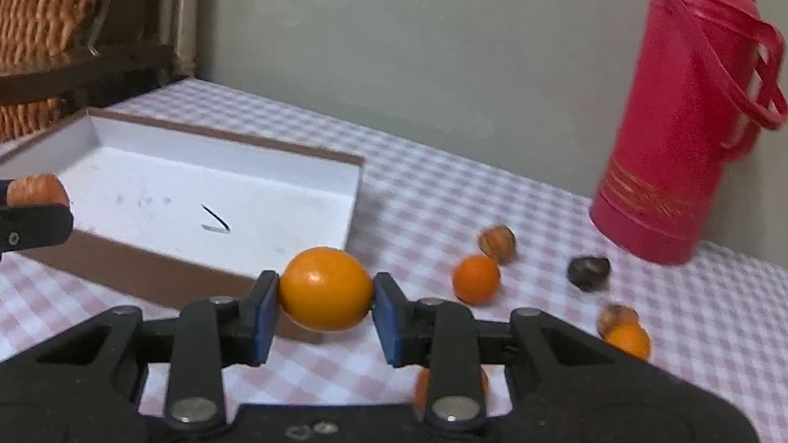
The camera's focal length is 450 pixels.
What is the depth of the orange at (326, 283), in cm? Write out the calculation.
True size ~ 2.6 cm
Edges: (326, 247), (326, 331)
Apparent size = 331 - 247 = 84 px
Distance from the camera = focal length * true size / apparent size = 450 * 2.6 / 84 = 13.9 cm
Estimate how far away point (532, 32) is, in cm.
51.9
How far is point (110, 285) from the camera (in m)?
0.279
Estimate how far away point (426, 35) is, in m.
0.595
